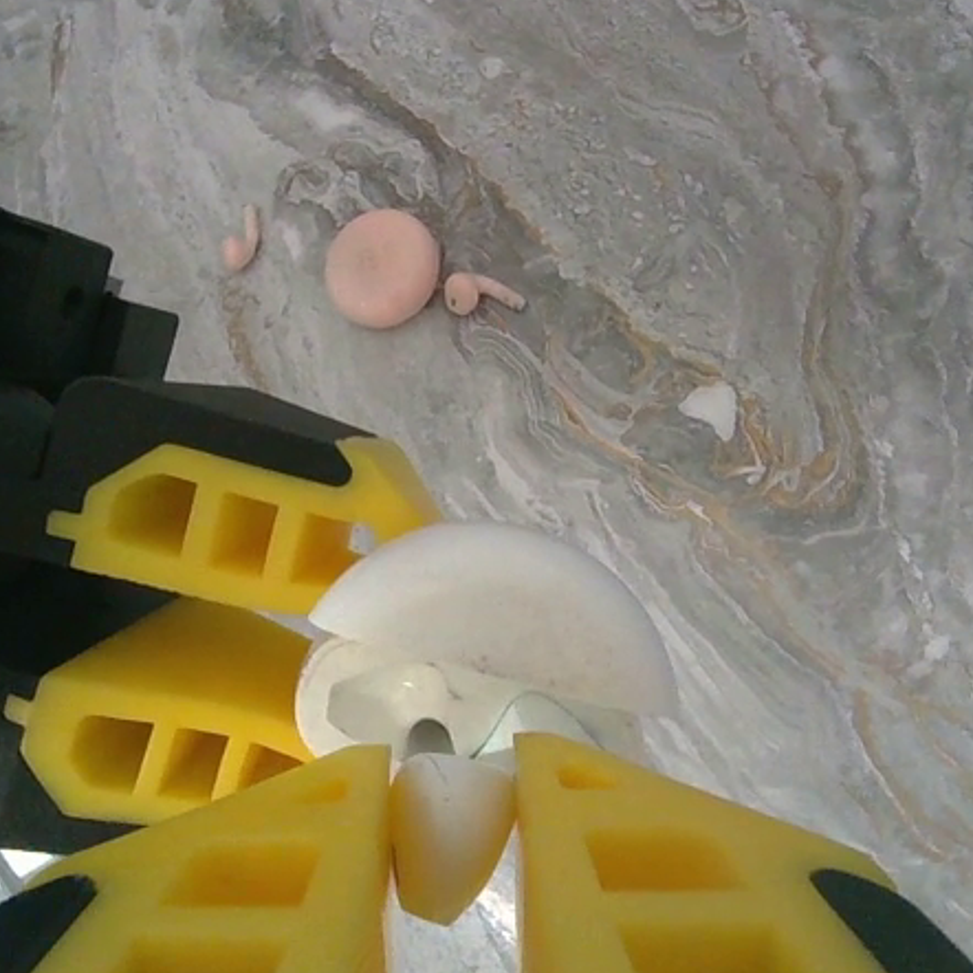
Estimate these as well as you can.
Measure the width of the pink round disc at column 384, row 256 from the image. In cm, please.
4.8cm
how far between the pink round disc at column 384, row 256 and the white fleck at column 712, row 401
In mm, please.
142mm
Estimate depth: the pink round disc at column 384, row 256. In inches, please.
13.8in
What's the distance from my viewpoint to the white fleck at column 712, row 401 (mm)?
309mm
